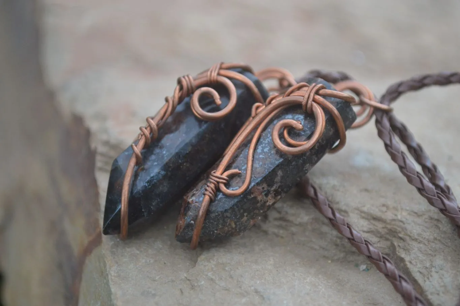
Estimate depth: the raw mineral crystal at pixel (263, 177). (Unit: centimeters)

12

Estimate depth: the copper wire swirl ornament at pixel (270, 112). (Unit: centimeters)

12

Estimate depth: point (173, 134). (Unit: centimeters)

13

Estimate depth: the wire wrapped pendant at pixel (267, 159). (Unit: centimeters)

12

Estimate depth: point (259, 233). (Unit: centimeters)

13

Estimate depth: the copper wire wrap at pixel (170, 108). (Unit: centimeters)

13

